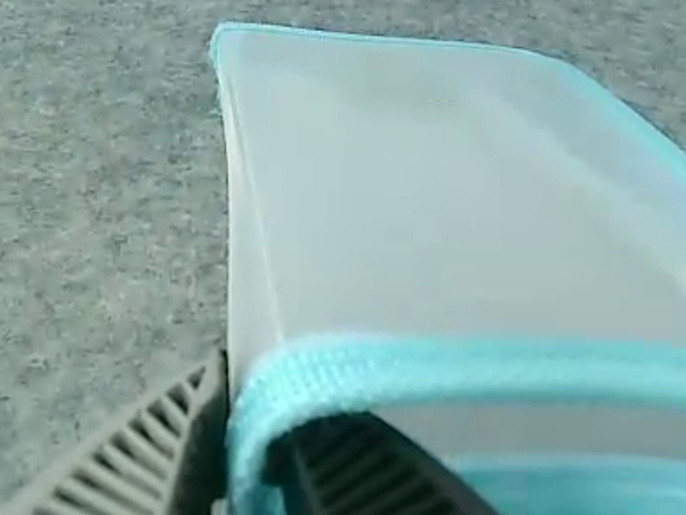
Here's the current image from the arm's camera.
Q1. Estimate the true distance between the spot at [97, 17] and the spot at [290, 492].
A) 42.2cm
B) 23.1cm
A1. B

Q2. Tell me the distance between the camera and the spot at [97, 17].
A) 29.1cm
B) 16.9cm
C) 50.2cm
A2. A

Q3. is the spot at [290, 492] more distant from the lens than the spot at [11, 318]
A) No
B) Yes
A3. A

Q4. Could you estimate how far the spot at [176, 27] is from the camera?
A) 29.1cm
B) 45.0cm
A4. A

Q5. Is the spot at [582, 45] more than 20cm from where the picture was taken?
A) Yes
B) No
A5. A

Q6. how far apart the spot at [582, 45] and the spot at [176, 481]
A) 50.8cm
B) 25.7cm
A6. B

